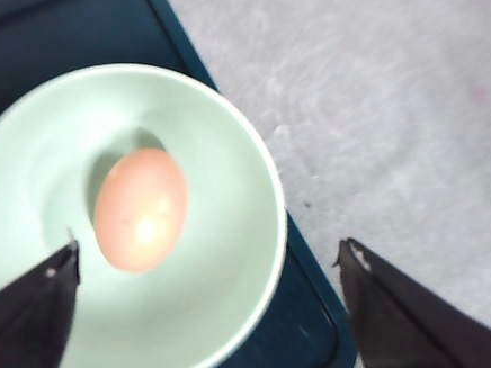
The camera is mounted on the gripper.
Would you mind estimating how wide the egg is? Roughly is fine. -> about 0.04 m
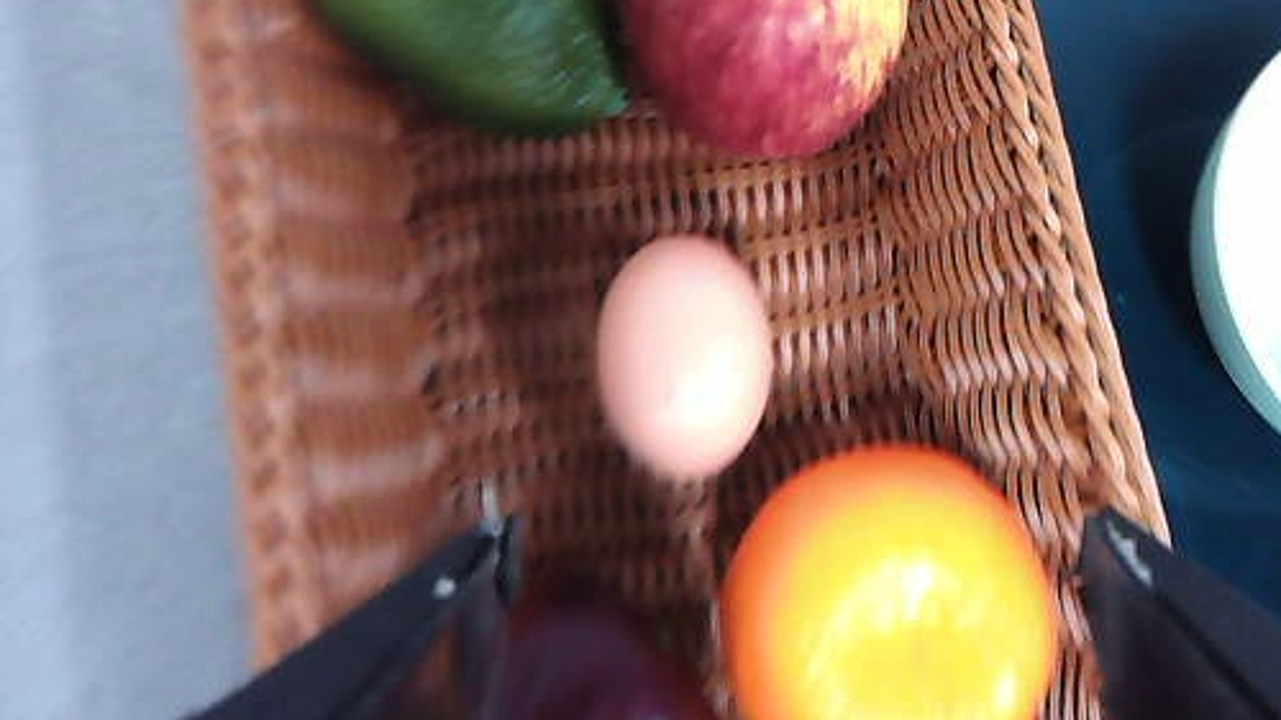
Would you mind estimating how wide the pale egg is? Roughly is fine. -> about 0.04 m
